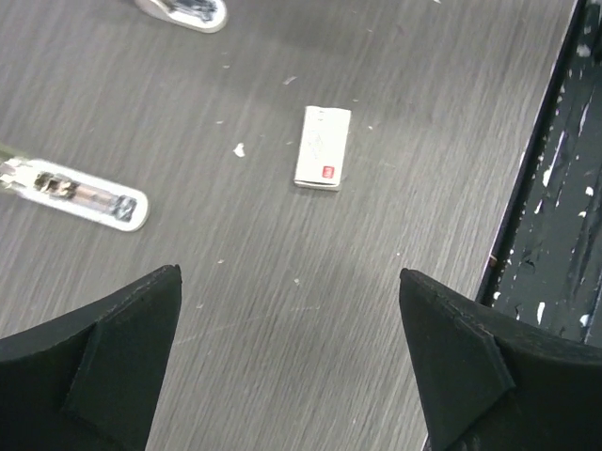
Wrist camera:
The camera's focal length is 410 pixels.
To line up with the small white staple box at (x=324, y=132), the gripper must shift right.
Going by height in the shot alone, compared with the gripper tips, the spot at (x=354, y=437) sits lower.
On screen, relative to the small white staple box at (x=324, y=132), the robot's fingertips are lower.
